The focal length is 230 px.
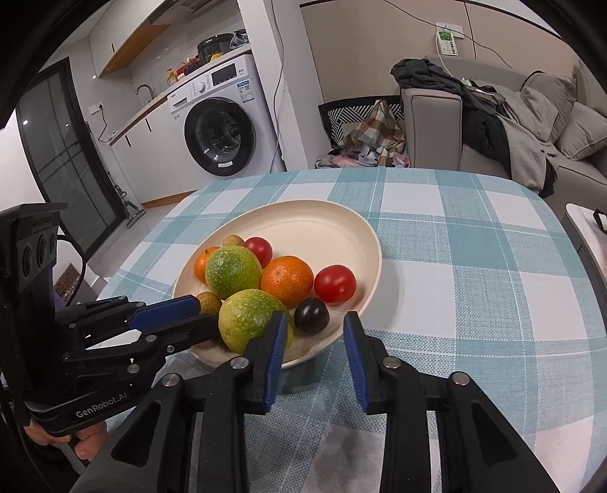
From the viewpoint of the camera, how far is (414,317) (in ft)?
0.537

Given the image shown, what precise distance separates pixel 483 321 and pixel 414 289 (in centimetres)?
6.7

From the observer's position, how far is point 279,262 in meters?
0.181

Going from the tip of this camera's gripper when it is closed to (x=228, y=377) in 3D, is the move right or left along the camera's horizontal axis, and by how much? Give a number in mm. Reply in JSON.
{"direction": "left", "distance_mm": 29}

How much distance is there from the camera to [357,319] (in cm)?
10.8

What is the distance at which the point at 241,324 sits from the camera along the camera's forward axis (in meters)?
0.135

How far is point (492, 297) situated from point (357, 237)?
0.139 m

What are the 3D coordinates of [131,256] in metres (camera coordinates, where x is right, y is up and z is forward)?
(-0.361, 0.010, 0.357)

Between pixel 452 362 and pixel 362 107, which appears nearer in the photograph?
pixel 452 362

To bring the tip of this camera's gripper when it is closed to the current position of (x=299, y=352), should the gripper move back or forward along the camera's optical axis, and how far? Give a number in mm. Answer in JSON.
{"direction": "forward", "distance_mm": 24}

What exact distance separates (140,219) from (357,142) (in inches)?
80.77

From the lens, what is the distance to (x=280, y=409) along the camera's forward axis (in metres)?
0.135

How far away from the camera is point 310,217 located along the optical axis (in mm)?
265

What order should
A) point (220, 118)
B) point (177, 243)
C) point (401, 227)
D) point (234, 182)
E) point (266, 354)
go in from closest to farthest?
point (266, 354)
point (401, 227)
point (177, 243)
point (234, 182)
point (220, 118)

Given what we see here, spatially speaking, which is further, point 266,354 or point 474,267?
point 474,267

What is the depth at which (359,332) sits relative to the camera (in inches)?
3.77

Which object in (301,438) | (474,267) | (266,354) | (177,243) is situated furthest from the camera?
(177,243)

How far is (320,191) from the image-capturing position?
1.091 ft

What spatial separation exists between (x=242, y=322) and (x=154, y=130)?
5.959 feet

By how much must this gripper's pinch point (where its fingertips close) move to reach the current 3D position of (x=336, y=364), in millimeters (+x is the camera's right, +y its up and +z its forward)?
(15, -36, 24)

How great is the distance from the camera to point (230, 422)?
4.8 cm

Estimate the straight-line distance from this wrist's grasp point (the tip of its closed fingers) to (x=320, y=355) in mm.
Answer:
45

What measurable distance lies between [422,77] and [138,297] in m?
1.044

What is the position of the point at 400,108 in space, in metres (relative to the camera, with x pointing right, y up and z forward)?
(0.554, 0.978, 1.169)

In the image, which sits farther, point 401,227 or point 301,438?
point 401,227

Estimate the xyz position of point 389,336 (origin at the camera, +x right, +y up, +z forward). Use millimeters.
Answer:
(56, -55, 159)

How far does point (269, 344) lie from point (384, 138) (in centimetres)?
150.9
